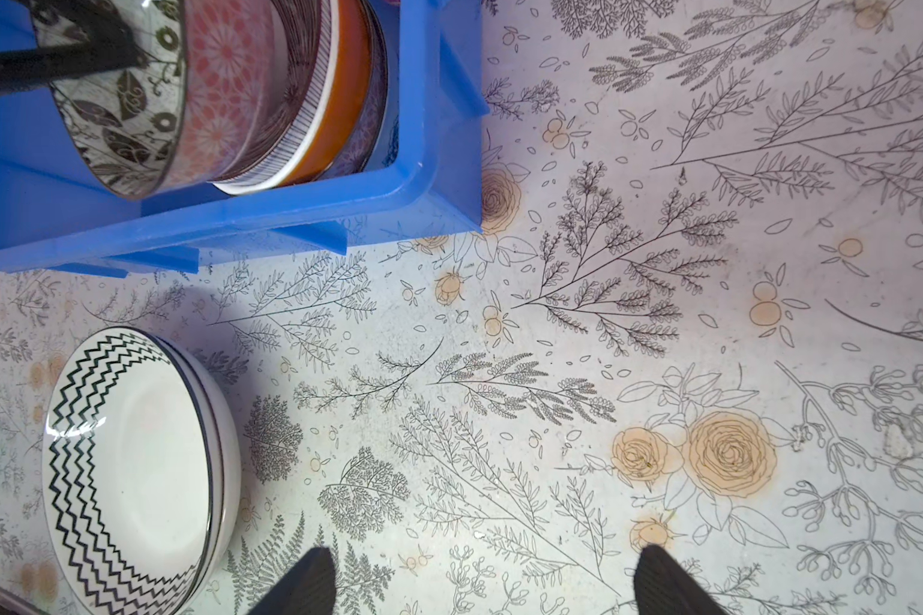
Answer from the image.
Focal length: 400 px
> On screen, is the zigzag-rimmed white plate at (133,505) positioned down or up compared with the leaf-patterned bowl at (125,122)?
down
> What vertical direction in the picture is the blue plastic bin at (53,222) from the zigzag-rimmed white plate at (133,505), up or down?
up
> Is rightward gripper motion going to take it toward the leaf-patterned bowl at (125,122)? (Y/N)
N
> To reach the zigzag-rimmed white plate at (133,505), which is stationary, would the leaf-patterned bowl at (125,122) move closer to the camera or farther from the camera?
farther
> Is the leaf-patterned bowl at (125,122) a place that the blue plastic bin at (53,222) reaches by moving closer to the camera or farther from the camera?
closer
